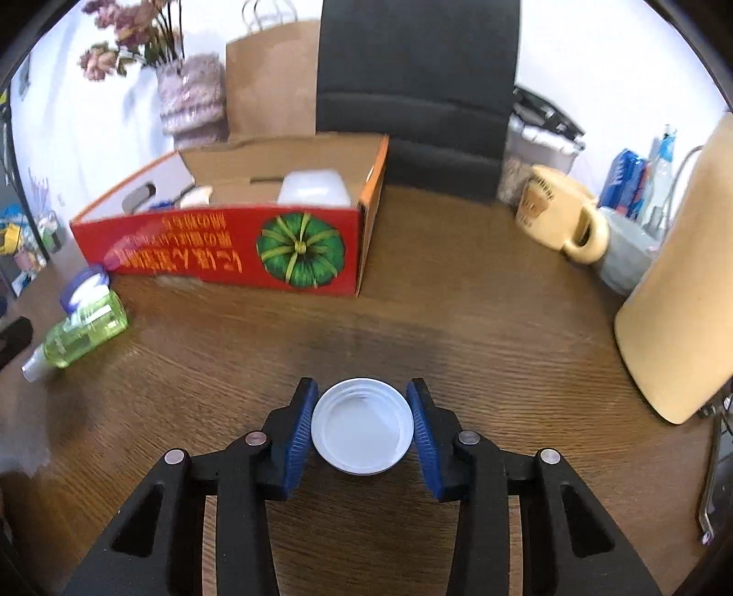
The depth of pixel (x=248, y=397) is 139 mm.
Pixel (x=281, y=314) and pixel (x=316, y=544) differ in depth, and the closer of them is pixel (x=316, y=544).
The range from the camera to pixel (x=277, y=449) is 72 mm.
